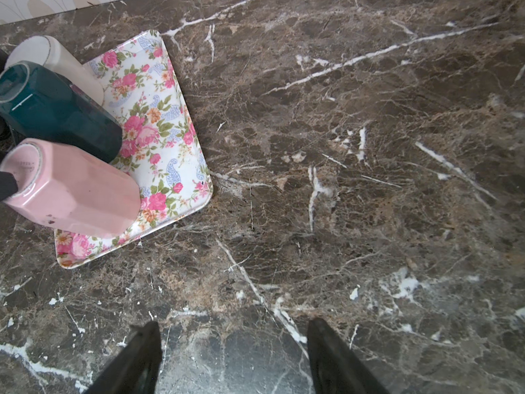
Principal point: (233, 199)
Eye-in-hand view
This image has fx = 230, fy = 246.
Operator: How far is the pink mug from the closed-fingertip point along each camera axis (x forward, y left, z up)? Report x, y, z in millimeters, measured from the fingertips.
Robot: (121, 148, 56)
